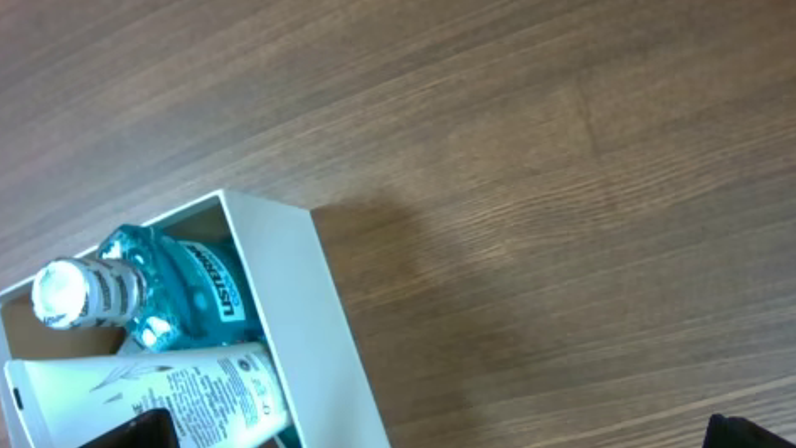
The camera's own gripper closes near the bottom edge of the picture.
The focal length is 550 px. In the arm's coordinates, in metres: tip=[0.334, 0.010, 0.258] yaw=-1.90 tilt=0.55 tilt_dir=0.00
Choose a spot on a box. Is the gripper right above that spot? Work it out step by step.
Box: at (266, 224)
Going straight down, the gripper lands at: (536, 326)
Error right in the picture ≈ -0.158 m
Error up in the picture ≈ 0.062 m
Picture right, in the arm's axes = (cos(yaw), sin(yaw)) = (cos(-1.90), sin(-1.90)) = (-0.323, -0.946)
Picture up, in the arm's axes = (-sin(yaw), cos(yaw)) = (0.946, -0.323)
Move = error right × picture right + error up × picture up = -0.158 × (-0.323, -0.946) + 0.062 × (0.946, -0.323) = (0.110, 0.129) m
Target = tip + move = (0.334, 0.010) + (0.110, 0.129) = (0.444, 0.139) m
Distance to move = √(0.110² + 0.129²) = 0.170 m
Lined up (within 0.02 m)? 0.170 ≥ 0.02, so no
